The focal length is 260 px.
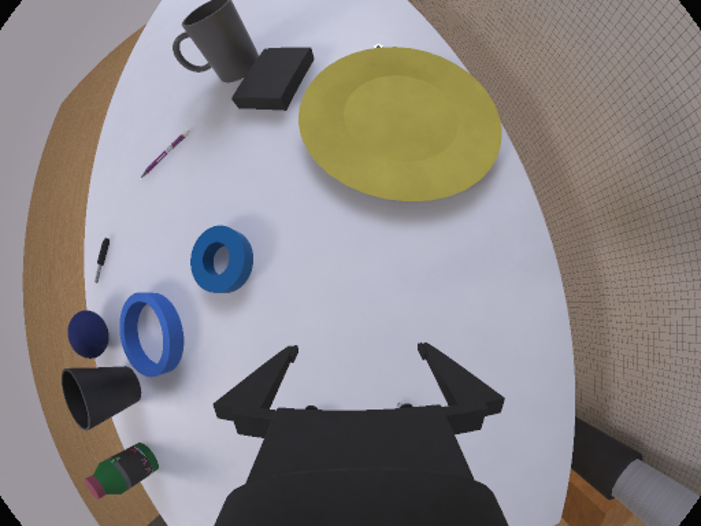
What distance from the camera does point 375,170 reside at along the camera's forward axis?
229 mm

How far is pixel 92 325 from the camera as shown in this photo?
0.212m

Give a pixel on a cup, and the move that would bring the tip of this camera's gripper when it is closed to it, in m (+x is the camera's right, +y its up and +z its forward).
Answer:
(99, 393), offset (-0.279, -0.089, 0.006)

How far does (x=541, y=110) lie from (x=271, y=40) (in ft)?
1.518

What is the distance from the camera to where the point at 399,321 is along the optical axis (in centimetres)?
22.2

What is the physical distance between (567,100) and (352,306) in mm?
443

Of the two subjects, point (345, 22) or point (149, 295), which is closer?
point (149, 295)

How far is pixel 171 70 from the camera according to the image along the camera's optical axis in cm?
30.5

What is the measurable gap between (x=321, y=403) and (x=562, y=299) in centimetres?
26.3

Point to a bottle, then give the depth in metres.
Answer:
(134, 458), 0.192 metres

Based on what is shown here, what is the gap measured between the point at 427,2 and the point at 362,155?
0.699 meters

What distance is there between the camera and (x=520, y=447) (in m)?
0.190

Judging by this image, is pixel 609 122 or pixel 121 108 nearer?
pixel 609 122

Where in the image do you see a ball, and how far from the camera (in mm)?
(88,334), 202 mm

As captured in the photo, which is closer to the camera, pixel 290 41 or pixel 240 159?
pixel 240 159

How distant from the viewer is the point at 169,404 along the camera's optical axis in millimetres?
231

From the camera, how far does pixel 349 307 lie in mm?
227

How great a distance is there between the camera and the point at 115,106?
317 millimetres

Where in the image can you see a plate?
(400, 125)

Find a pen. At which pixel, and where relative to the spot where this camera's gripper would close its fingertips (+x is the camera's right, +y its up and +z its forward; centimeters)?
(162, 155), offset (-25.7, 19.8, 10.7)

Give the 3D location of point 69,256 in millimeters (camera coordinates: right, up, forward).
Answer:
(-2540, 56, 1373)

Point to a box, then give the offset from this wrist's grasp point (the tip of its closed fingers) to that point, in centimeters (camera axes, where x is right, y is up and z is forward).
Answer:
(274, 78), offset (-9.3, 26.8, 8.4)

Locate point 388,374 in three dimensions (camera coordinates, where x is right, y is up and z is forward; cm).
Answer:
(3.3, -9.9, 21.7)
